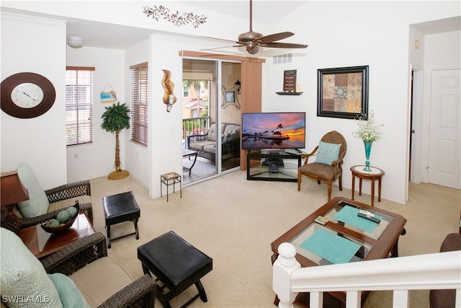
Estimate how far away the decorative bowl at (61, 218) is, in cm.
254.7
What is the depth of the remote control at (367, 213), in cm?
312.1
